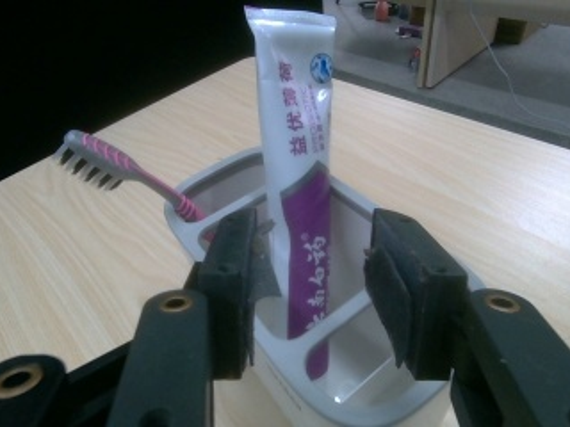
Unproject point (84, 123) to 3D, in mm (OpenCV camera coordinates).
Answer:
(-284, -127, 541)

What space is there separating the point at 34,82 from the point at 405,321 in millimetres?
559

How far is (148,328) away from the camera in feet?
0.202

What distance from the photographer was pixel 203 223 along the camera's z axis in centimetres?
18.4

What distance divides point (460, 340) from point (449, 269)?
0.013 meters

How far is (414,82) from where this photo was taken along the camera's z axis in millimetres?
1796

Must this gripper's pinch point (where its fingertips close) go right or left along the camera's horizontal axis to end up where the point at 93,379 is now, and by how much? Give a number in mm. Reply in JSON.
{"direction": "left", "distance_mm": 37}

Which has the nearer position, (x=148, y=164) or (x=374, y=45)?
(x=148, y=164)

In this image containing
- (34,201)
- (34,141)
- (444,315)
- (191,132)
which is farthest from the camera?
(34,141)

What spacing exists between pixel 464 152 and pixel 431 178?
0.053m

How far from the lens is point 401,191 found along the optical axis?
0.348 metres

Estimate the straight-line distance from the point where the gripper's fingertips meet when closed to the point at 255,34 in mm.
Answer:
92

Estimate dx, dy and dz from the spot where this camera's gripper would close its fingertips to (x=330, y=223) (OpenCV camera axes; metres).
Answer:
(0.015, -0.002, 0.073)

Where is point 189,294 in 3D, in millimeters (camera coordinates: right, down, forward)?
(-18, 15, 71)

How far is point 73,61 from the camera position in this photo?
500mm

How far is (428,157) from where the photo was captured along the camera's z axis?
37.7cm

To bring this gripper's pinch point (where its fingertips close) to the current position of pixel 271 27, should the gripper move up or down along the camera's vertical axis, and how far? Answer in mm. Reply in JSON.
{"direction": "up", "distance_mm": 81}

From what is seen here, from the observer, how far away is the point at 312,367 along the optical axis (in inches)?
5.23

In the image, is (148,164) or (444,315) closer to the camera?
(444,315)

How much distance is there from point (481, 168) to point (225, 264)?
34.4cm

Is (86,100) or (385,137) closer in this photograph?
(385,137)

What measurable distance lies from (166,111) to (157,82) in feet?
0.343

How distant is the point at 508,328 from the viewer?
0.063 metres

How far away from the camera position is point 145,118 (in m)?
0.507

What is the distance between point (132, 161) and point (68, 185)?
1.001 feet

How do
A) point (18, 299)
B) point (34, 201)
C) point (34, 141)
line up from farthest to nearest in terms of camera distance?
point (34, 141)
point (34, 201)
point (18, 299)

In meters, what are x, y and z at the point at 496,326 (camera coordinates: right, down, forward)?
(0.034, 0.018, 0.063)
